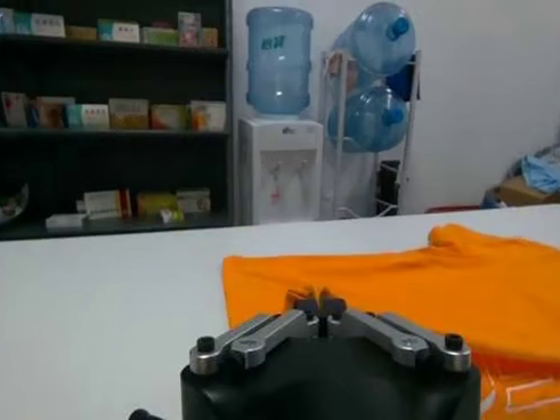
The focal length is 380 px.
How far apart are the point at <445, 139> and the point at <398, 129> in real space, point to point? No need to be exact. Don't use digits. seventy-eight centimetres
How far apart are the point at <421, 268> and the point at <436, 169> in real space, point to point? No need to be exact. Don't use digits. one hundred eighty-four centimetres
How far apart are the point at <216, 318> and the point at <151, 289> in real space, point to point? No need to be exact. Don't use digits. ten centimetres
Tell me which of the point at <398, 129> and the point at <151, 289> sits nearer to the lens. the point at <151, 289>
